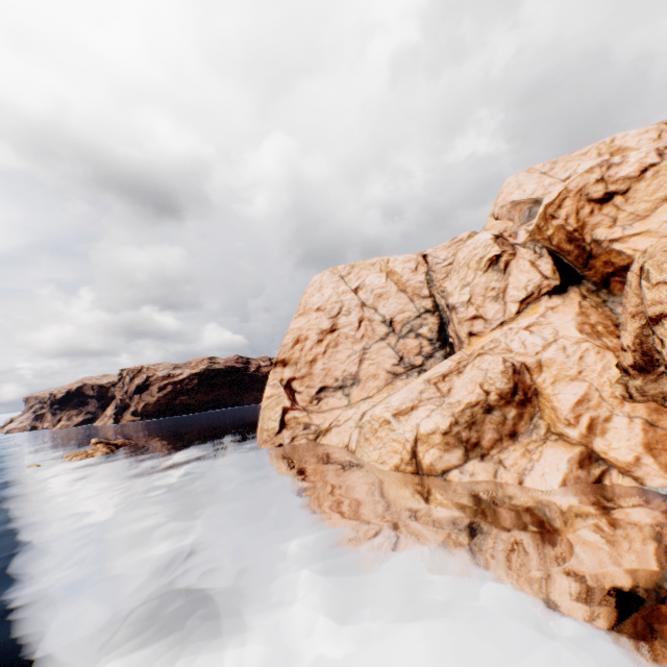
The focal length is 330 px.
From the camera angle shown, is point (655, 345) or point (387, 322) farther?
point (387, 322)

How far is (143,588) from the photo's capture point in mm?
15688

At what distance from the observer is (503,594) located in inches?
491

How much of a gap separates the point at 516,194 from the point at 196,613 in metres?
67.2

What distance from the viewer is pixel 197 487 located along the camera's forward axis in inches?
1160

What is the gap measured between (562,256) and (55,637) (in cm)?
4576

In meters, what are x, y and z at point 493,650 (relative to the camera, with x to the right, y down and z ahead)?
(4.92, 9.77, 10.27)

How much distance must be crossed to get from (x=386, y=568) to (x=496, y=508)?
811 cm

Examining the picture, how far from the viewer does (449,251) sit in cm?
5181

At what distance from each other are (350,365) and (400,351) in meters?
7.97

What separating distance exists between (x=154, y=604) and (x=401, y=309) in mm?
45794

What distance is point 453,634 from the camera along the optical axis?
11.0 metres

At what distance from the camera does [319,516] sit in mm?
20844

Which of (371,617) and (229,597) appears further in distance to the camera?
(229,597)

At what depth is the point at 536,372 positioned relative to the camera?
26.7 metres

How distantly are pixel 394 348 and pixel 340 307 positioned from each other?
12589 mm

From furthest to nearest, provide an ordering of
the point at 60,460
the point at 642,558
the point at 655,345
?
the point at 60,460
the point at 655,345
the point at 642,558

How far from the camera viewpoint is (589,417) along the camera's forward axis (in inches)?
896

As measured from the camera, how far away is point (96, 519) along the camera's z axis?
81.5 ft

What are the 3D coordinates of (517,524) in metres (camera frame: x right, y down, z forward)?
(9.40, 9.78, 17.05)

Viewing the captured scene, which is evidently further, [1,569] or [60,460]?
[60,460]

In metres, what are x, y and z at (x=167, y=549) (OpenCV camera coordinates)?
(-9.48, 12.33, 19.02)

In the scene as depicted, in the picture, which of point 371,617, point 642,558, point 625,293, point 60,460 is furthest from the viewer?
point 60,460
